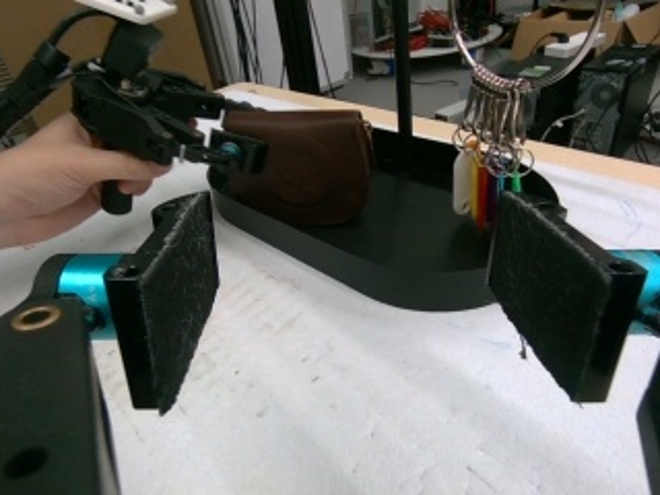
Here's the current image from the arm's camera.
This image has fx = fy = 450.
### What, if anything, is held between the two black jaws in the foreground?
Nothing is held between the foreground jaws.

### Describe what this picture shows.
Two open black gripper jaws face a white tabletop with a black tray, where a hand-operated gripper reaches a brown leather pouch and colorful key tags hang from a metal ring, with computer equipment in the background.

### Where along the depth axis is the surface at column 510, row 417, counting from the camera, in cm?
20.3 cm.

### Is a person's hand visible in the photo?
Yes, a person's hand is visible on the left.

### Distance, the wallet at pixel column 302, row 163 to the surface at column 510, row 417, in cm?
20.2 cm.

